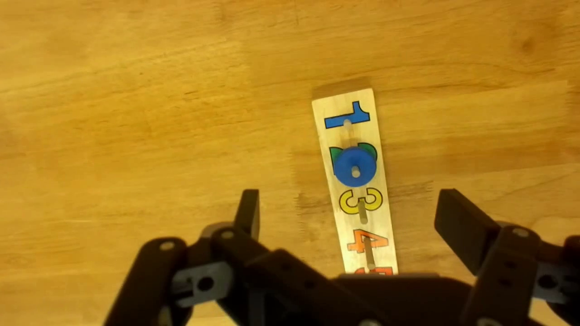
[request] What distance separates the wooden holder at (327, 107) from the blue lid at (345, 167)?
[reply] 0.055m
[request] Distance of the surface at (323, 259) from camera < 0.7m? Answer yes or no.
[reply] yes
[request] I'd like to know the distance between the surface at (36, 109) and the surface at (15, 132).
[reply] 0.039m
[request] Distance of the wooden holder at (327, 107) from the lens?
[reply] 0.294m
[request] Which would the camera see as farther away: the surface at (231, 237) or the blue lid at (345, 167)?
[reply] the blue lid at (345, 167)
